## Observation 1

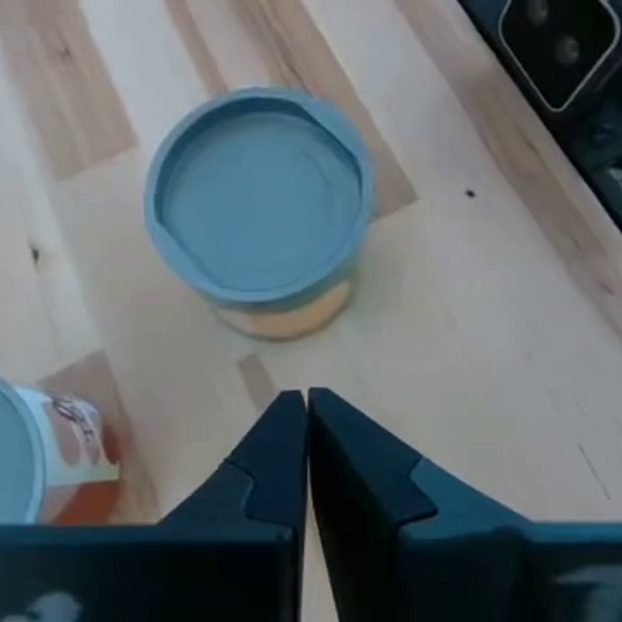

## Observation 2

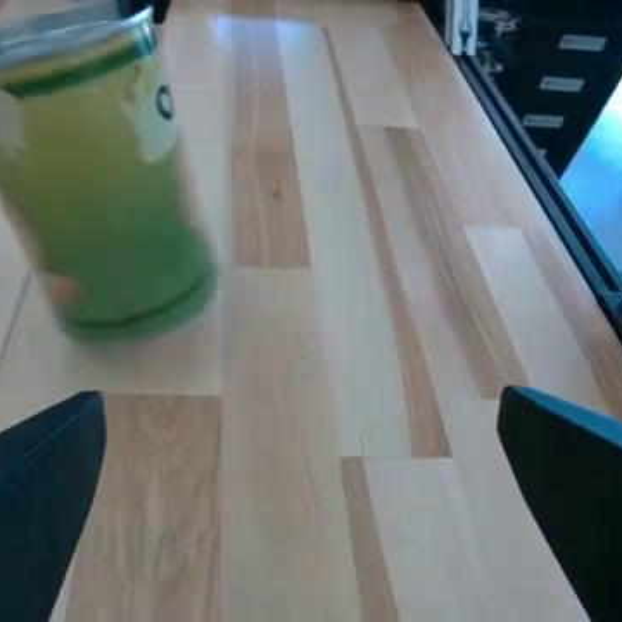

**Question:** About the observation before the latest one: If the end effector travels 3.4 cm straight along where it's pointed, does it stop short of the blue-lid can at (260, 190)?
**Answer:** yes

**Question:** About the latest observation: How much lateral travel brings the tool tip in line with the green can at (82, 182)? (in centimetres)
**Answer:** left 6

